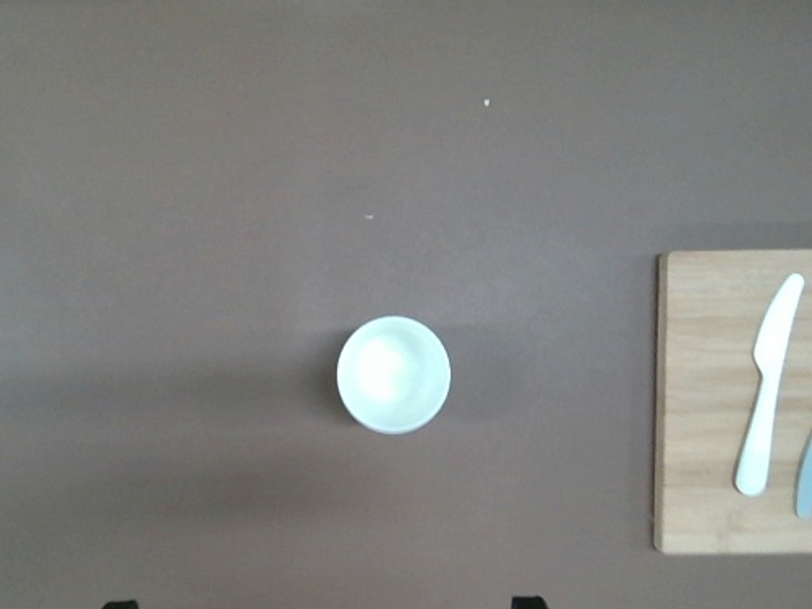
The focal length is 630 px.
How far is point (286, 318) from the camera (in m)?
0.498
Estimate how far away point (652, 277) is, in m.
0.492
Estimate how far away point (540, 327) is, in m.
0.496
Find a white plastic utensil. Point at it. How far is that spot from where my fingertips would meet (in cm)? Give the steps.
Where the fingertips would meet: pixel (325, 608), depth ≈ 16.4 cm
White plastic utensil: pixel (775, 329), depth ≈ 47.7 cm
Ahead = object depth − fingertip depth = 47.7 − 16.4 = 31.3 cm
Right of the fingertips ≈ 32.5 cm
Down from the fingertips ≈ -9.8 cm
Distance = √(ahead² + right² + down²) = √(31.3² + 32.5² + (-9.8)²) = 46.2 cm
